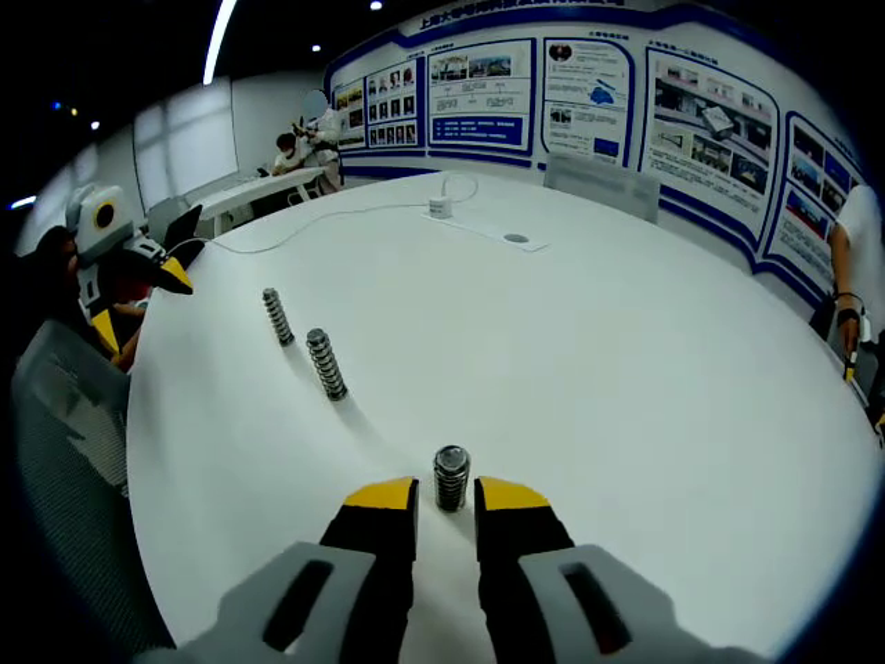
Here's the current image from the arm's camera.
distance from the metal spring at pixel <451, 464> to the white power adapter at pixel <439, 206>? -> 49.7 centimetres
